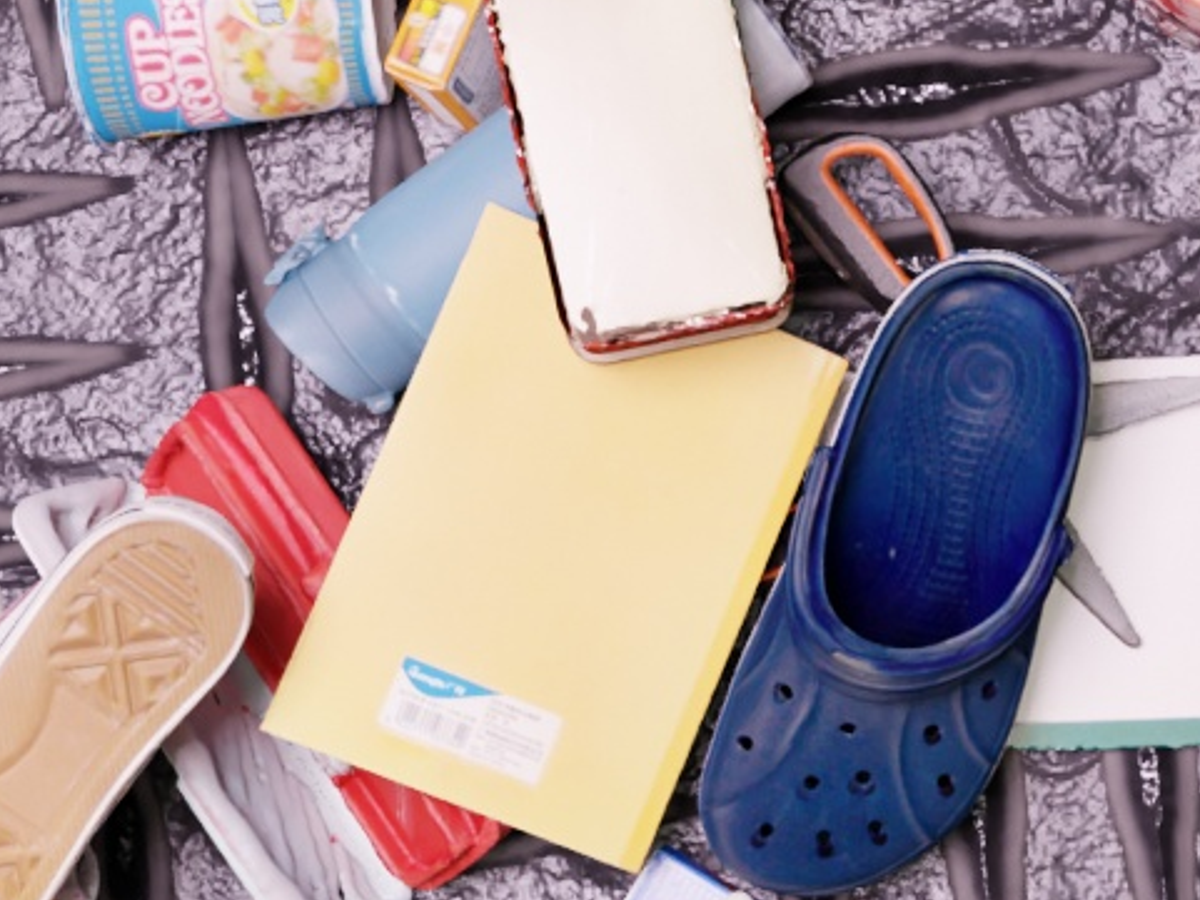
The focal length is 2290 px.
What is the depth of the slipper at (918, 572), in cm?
81.6
